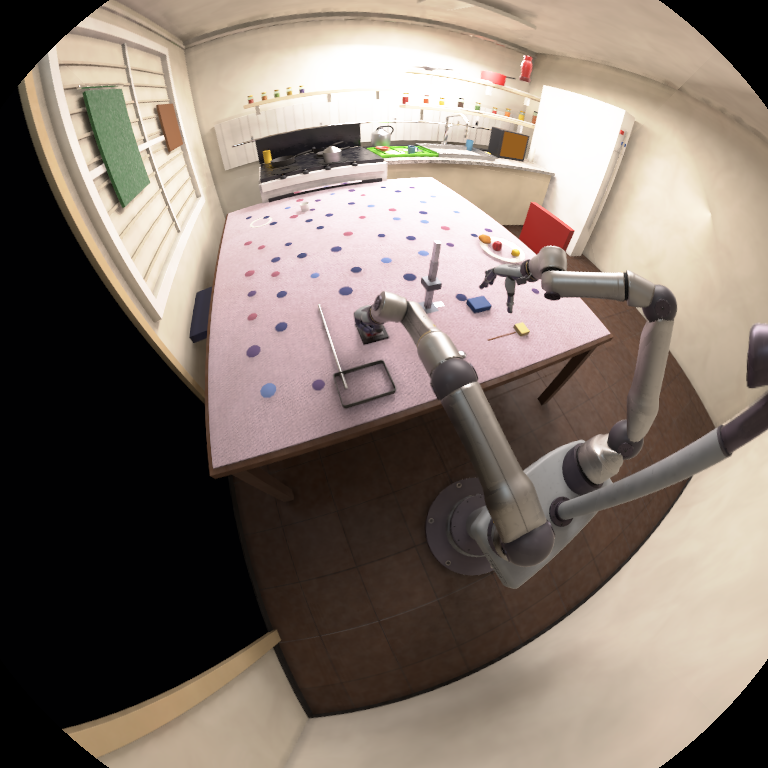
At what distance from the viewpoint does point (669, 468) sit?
0.292 m

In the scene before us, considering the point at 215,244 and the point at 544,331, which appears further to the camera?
the point at 215,244

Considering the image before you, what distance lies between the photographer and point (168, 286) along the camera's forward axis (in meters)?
1.129

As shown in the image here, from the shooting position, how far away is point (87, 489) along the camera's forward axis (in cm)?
41.7

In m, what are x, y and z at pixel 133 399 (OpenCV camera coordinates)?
(-0.919, 0.057, 0.759)

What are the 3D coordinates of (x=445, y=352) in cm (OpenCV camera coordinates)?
(12.3, -6.3, 55.7)

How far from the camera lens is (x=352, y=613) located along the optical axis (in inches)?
43.44

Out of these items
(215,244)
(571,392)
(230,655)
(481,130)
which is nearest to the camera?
(230,655)

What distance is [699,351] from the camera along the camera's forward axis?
168.4cm

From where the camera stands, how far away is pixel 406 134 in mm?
2579

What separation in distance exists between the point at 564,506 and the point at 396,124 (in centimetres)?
393.1

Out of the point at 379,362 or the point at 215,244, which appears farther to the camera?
the point at 215,244

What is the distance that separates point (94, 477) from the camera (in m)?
0.460

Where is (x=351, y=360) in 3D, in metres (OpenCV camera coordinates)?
(-0.114, -0.082, 0.989)

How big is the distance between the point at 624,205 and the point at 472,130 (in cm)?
221.0

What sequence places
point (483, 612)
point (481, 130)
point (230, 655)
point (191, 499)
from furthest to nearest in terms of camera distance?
point (481, 130) > point (483, 612) > point (191, 499) > point (230, 655)

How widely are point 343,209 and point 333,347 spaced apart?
1.241 meters

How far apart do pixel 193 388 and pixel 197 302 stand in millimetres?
688

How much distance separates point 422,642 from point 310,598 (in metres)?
0.622

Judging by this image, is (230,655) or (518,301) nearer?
(230,655)

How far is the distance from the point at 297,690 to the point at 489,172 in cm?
445.3

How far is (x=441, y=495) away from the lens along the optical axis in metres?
1.405

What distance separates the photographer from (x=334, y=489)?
1461 millimetres
